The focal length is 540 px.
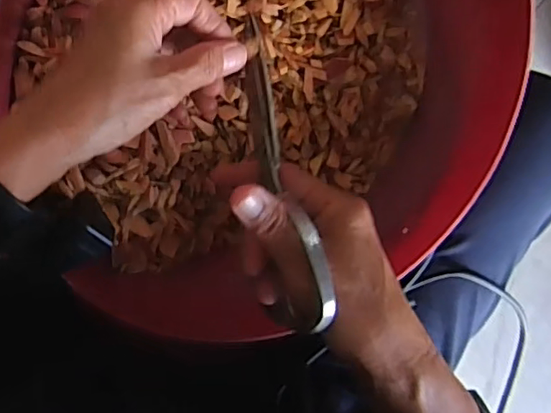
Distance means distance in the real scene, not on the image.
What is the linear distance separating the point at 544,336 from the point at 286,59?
777 mm

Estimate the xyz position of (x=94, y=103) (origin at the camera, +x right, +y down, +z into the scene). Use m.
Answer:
(-0.085, -0.048, 0.234)

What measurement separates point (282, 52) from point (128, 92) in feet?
0.678

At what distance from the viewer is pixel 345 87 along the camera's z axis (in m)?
0.453

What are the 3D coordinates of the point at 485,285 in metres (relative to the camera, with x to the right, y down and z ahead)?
(0.147, 0.052, 0.447)

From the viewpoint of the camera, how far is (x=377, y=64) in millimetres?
453

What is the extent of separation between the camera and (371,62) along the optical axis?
1.485 ft

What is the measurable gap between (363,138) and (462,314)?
154mm

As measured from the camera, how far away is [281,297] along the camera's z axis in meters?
0.330

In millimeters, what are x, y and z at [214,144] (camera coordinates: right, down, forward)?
(-53, -54, 446)

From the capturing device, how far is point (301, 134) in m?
0.458

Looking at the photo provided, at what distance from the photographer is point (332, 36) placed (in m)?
0.426

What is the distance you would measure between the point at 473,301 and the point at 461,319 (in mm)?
17

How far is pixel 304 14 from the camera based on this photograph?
0.411 meters

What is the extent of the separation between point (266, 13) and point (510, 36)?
0.544 feet

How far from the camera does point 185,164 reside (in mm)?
431

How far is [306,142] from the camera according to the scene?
0.464 metres

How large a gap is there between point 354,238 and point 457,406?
10.0cm
